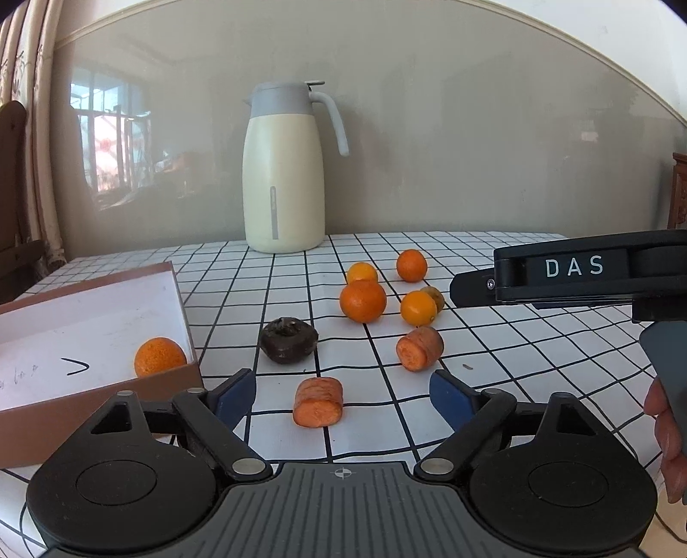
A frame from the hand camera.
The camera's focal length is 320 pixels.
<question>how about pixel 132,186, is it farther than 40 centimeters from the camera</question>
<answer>Yep.</answer>
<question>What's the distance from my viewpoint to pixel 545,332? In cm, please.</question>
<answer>Pixel 545,332 sits 26.3 centimeters from the camera.</answer>
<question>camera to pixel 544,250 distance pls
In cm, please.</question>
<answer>The range from the camera to pixel 544,250 is 9.6 centimeters.</answer>
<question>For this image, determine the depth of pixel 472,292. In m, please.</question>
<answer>In this image, the depth of pixel 472,292 is roughly 0.146 meters.</answer>
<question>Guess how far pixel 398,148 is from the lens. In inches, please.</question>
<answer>The distance from the camera to pixel 398,148 is 22.0 inches.</answer>
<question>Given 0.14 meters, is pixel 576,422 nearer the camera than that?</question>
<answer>Yep.</answer>
